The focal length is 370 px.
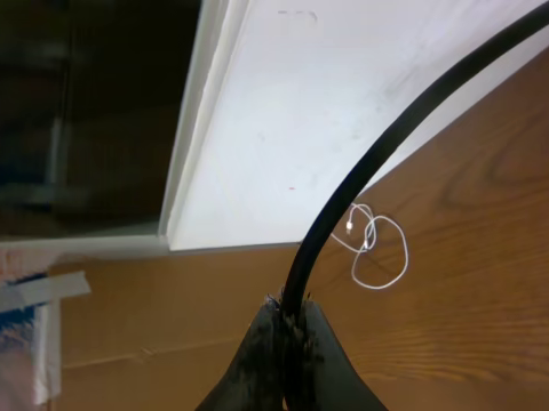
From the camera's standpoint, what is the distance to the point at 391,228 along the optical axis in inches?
26.50

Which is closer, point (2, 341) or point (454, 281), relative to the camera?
point (454, 281)

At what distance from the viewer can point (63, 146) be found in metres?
0.919

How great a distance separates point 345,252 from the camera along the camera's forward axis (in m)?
0.821

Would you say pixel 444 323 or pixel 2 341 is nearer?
pixel 444 323

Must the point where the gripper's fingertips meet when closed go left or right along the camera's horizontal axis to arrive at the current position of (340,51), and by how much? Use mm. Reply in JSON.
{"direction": "right", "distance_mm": 65}

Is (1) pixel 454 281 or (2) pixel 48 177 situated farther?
(2) pixel 48 177

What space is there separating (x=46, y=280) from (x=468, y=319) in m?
0.823

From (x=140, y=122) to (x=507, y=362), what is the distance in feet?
3.169

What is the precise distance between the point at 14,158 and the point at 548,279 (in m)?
1.046

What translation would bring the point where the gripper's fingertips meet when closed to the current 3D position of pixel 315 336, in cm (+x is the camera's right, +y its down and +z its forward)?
(0.6, -0.8, -2.2)

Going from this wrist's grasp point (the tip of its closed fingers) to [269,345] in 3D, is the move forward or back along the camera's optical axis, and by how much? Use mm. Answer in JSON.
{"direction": "back", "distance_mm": 24}

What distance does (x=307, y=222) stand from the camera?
2.899ft

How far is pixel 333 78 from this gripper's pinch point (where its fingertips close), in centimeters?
36.5

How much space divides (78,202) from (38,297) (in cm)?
22.4

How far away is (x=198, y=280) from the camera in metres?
0.919

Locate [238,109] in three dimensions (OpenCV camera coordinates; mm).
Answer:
(-42, -113, 436)

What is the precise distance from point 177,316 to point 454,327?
1.956 ft

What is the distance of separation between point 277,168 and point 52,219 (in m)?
0.586

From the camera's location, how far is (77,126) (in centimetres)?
95.1

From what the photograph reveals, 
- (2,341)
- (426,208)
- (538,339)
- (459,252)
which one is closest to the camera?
(538,339)

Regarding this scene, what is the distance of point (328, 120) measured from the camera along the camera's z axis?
488mm

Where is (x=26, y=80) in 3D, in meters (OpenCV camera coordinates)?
(-0.620, -0.314, 0.937)

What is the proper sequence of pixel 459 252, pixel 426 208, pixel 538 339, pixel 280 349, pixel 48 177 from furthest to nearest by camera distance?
1. pixel 48 177
2. pixel 426 208
3. pixel 459 252
4. pixel 538 339
5. pixel 280 349

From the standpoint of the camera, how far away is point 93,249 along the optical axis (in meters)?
0.868

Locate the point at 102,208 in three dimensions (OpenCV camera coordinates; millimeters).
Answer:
(-416, 7, 908)

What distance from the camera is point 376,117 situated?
49.6cm
